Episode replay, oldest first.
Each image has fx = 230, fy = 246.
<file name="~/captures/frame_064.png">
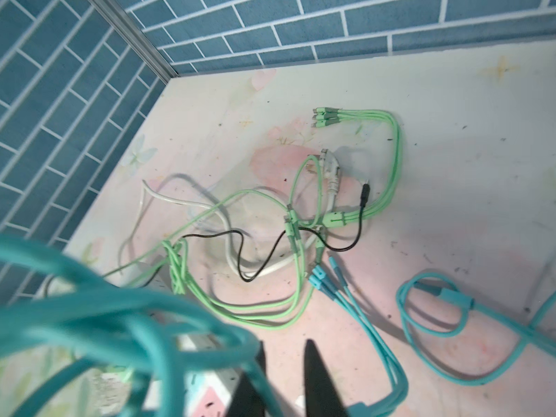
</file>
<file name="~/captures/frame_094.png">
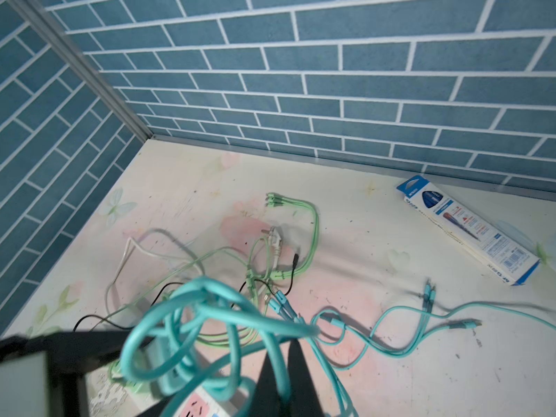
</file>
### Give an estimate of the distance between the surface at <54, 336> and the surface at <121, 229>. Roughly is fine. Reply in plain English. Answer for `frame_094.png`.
I'd say 482 mm.

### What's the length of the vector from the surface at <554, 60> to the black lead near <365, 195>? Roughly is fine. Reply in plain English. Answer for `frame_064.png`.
Best guess: 224 mm.

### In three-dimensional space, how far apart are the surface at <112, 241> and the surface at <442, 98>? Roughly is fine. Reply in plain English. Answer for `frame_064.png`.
Just about 551 mm.

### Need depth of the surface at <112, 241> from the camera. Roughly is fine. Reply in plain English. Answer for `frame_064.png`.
Somewhere near 438 mm.

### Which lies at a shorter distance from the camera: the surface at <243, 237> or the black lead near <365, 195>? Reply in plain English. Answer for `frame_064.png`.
The black lead near <365, 195>, it seems.

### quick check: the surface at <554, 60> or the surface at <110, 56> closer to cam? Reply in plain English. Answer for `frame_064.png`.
It looks like the surface at <554, 60> is nearer.

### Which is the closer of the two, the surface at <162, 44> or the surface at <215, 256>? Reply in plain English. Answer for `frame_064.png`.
That's the surface at <215, 256>.

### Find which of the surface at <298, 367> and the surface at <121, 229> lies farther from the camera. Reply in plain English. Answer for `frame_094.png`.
I think the surface at <121, 229>.

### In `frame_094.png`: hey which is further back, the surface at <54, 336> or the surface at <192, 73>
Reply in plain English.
The more distant is the surface at <192, 73>.

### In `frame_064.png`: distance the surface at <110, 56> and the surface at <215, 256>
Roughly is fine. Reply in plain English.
550 mm or so.

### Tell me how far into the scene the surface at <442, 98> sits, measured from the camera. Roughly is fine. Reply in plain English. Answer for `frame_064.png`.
Looks like 269 mm.

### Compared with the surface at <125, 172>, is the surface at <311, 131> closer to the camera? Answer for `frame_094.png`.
yep

